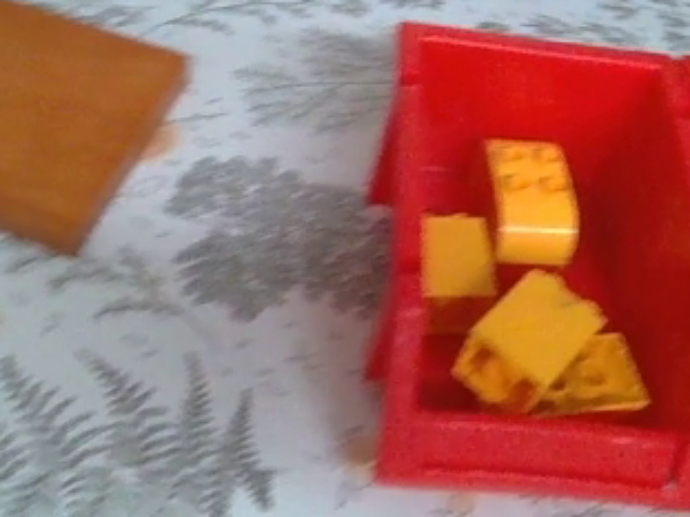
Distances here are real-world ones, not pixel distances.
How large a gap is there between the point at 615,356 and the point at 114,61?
26.3cm

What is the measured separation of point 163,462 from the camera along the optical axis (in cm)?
31.9

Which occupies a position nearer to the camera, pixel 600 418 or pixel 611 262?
pixel 600 418

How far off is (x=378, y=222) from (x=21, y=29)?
199mm

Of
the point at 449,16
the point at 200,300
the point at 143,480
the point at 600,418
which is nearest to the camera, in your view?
the point at 143,480

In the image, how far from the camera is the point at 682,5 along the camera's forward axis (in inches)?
20.78

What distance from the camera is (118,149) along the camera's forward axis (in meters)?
0.38

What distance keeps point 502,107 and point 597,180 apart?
2.54 inches

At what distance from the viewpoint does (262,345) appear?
1.161 feet

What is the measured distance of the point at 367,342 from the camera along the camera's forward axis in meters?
0.36

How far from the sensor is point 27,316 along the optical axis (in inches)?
13.59

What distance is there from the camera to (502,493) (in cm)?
30.7

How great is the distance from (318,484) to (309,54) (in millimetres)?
236

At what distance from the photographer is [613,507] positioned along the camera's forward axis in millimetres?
336

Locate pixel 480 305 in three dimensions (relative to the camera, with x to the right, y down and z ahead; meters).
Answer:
(0.053, 0.019, 0.346)

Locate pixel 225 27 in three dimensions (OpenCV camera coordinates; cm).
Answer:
(-6.5, -12.4, 46.2)
